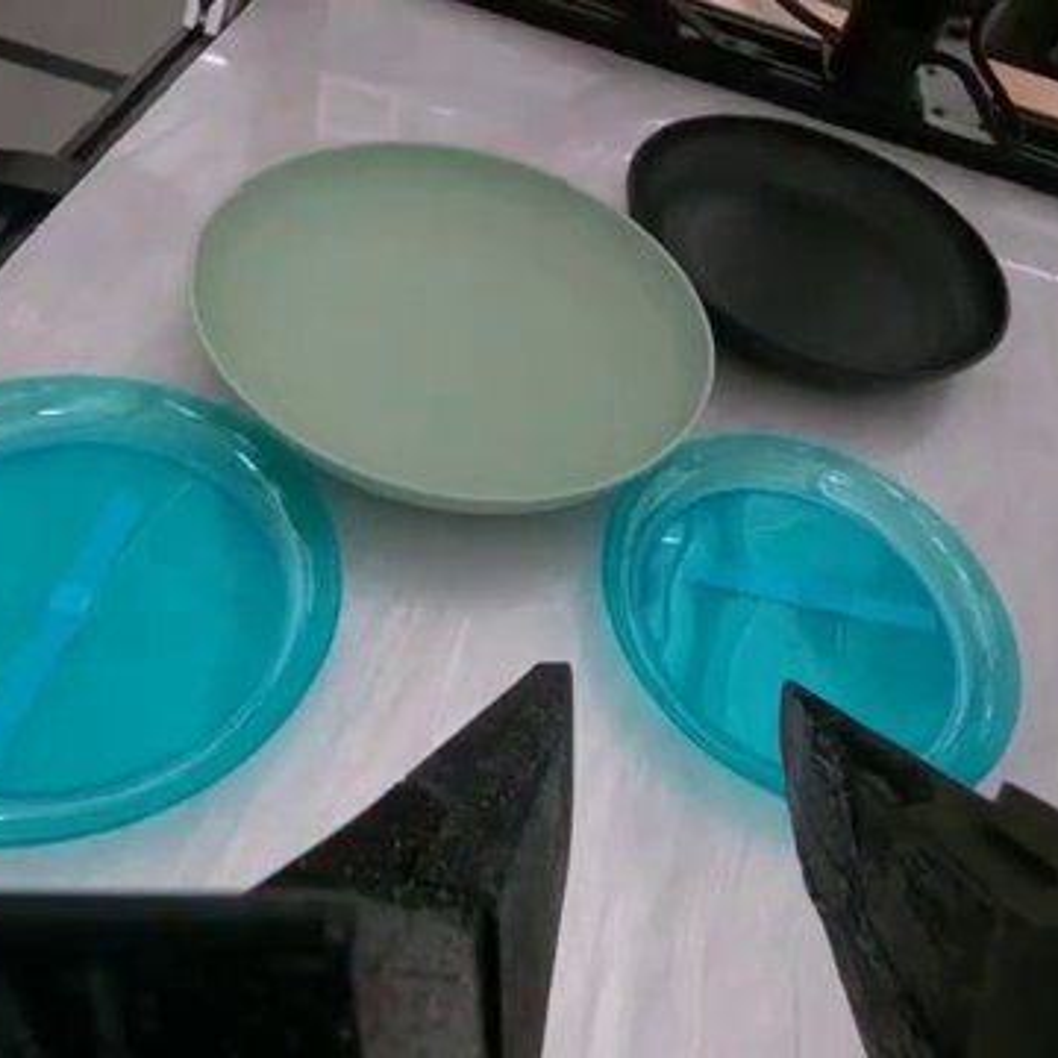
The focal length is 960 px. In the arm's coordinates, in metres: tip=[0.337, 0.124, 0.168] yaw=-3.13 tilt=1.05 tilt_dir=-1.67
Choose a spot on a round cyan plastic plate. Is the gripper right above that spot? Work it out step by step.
Round cyan plastic plate: at (27, 606)
Spot straight below the gripper: (493, 1024)
Offset right in the image: about -0.144 m
Offset up in the image: about 0.104 m
Image right, in the arm's axes = (cos(yaw), sin(yaw)) = (cos(-3.13), sin(-3.13)) = (-1.000, -0.012)
Image up, in the arm's axes = (-sin(yaw), cos(yaw)) = (0.012, -1.000)
Move = offset right * image right + offset up * image up = -0.144 * (-1.000, -0.012) + 0.104 * (0.012, -1.000) = (0.145, -0.102) m
Target = tip + move = (0.337, 0.124) + (0.145, -0.102) = (0.482, 0.022) m
Distance to move = sqrt(0.145^2 + (-0.102)^2) = 0.177 m
Lined up (within 0.02 m)? 0.177 >= 0.02, so no
